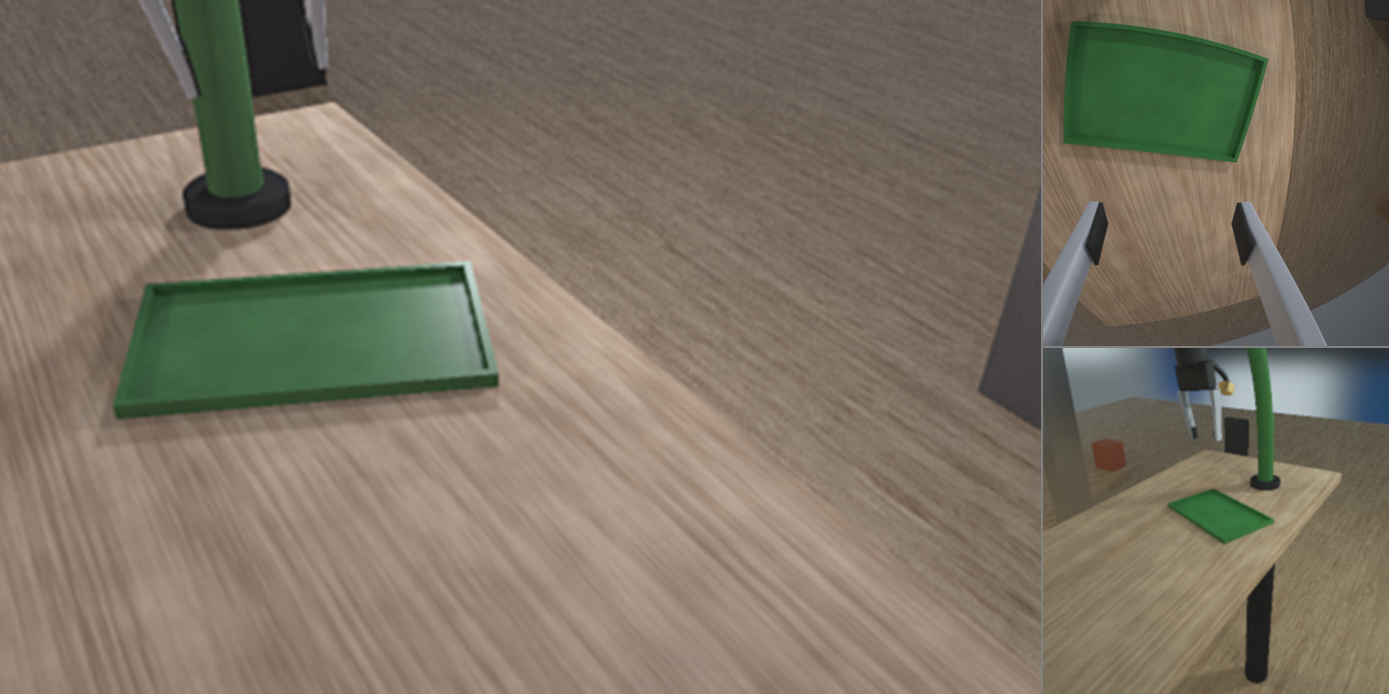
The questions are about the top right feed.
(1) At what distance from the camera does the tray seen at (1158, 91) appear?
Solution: About 25.8 centimeters.
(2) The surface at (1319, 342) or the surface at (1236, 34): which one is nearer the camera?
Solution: The surface at (1319, 342).
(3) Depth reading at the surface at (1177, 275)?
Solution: About 46.6 centimeters.
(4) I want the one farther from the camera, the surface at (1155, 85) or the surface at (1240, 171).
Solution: The surface at (1240, 171).
